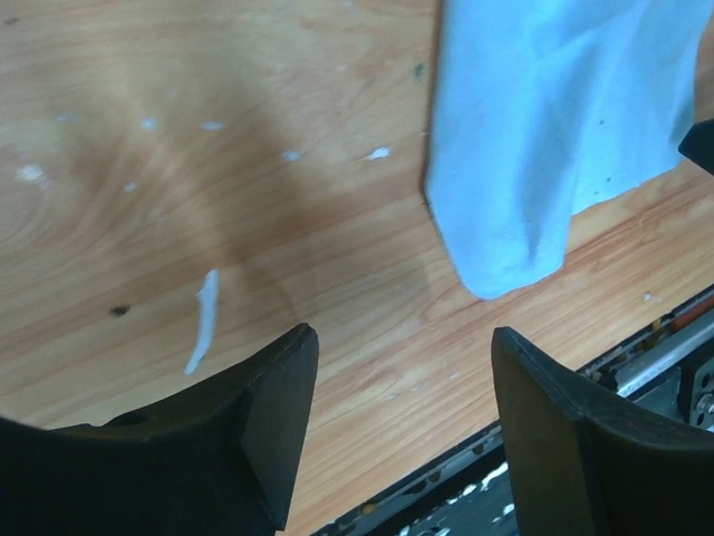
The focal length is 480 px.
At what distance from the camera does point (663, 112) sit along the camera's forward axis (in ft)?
0.59

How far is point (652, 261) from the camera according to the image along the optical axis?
213 millimetres

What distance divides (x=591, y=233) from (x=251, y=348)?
0.462ft

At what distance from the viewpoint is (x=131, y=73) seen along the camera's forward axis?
11.5 cm

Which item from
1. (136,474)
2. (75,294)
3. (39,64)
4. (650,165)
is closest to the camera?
(136,474)

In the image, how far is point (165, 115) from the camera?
12.1 cm

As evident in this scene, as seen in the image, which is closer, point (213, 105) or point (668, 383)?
point (213, 105)

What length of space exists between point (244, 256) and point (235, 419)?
0.07 m

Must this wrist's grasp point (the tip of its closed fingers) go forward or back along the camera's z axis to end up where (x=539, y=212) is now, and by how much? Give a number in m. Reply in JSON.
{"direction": "forward", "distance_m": 0.026}

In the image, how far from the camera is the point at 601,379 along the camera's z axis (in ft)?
0.83

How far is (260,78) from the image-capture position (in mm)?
125

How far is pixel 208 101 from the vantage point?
123 mm

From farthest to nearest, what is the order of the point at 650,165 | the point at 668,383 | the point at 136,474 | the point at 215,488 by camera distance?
the point at 668,383
the point at 650,165
the point at 215,488
the point at 136,474

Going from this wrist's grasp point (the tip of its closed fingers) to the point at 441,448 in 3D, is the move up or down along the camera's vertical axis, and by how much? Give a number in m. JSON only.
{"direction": "down", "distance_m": 0.059}

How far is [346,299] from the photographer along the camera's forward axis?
0.16 m

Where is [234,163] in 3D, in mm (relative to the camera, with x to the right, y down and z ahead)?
(-32, -27, 131)

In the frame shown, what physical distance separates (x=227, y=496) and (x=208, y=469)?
0.01 m

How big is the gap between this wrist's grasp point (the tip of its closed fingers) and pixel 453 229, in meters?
0.04

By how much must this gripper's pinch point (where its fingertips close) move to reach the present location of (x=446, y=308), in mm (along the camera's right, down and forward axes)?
(19, -5, 29)

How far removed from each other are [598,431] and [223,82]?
4.41 inches

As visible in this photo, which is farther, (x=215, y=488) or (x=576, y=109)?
(x=576, y=109)

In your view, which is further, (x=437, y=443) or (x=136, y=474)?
(x=437, y=443)

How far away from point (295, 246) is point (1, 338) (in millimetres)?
76

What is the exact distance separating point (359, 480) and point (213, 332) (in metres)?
0.09

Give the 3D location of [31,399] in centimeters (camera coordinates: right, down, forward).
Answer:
(-8.6, 3.5, 13.7)

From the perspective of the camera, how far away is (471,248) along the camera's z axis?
0.17m

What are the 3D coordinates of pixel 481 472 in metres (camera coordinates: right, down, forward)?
(0.062, 0.102, 0.233)
